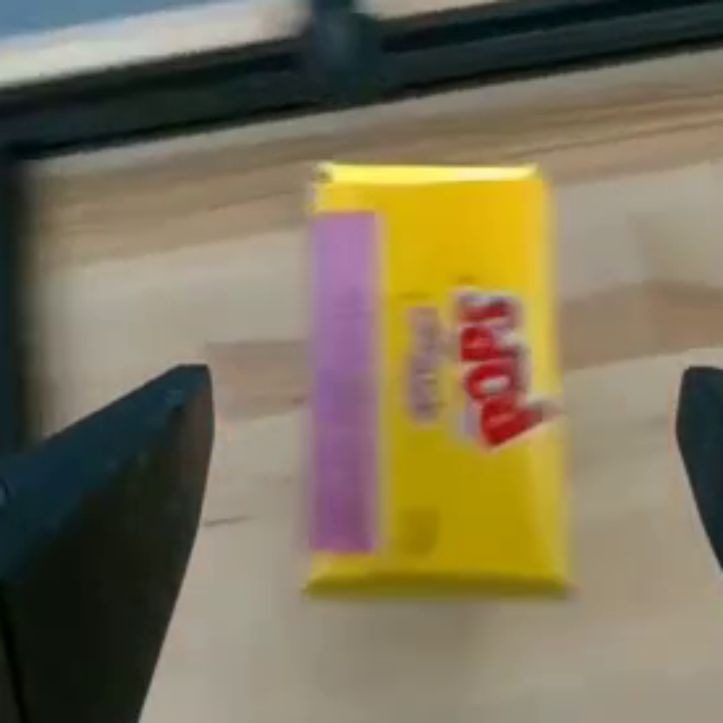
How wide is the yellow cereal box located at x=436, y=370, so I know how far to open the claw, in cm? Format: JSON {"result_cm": 3.9}
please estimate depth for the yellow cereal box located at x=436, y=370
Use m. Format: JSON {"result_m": 0.137}
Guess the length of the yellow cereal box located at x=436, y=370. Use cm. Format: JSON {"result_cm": 6.8}
